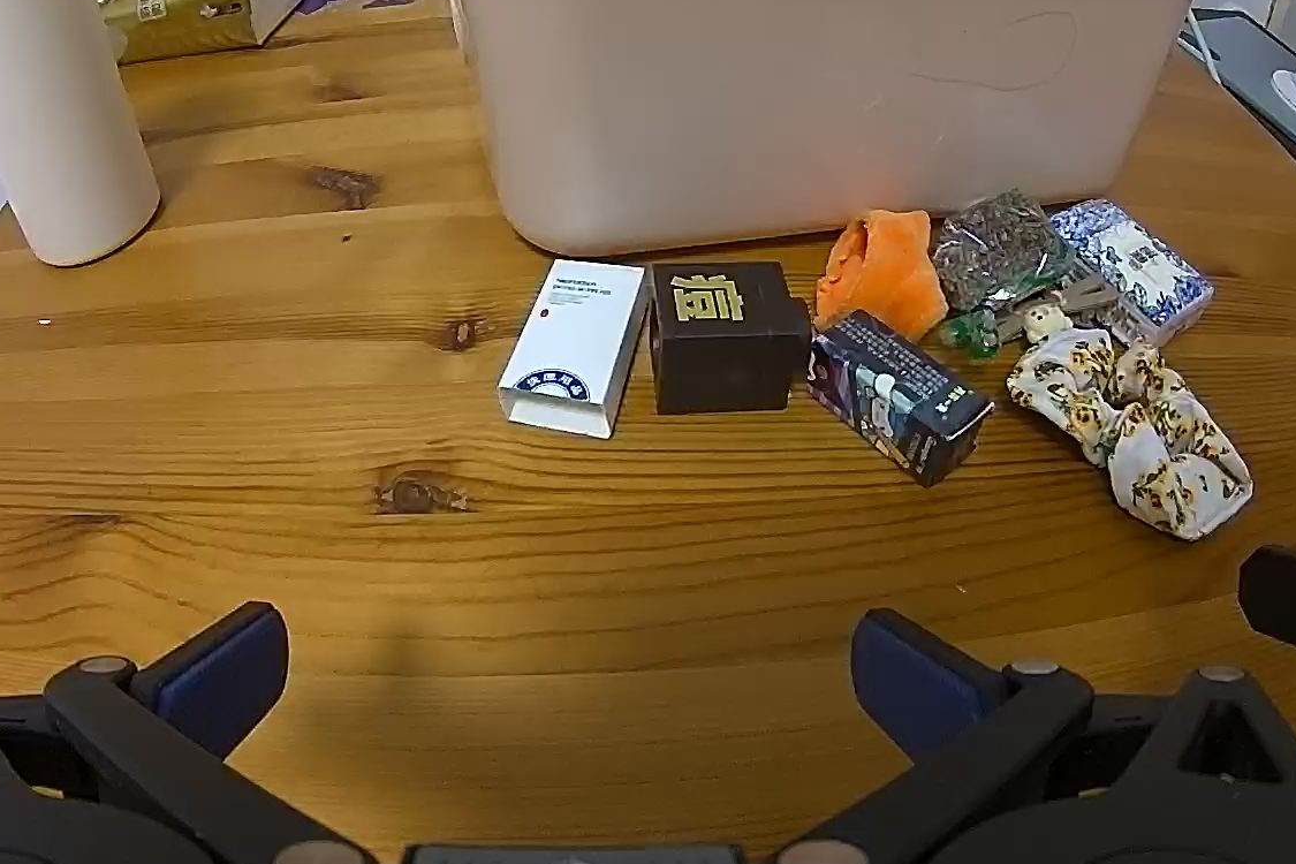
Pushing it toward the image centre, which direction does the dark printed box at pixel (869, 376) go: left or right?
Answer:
Left.
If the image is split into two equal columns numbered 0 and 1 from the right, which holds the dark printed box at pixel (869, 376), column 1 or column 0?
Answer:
Column 0.
